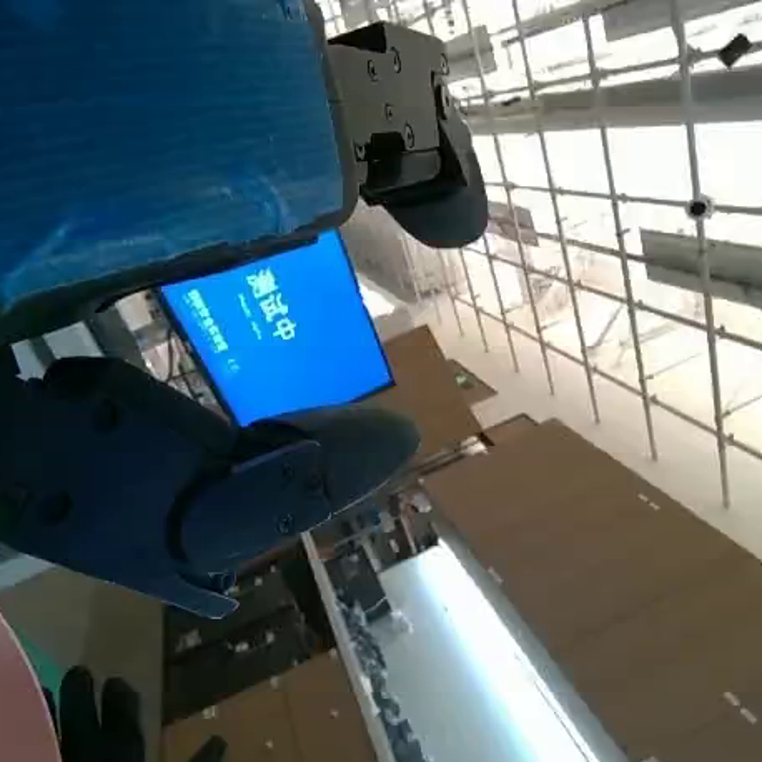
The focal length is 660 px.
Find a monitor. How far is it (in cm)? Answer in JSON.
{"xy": [278, 328], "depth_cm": 135.9}
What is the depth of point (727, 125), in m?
2.53
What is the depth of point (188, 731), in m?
2.73
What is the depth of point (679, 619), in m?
2.49
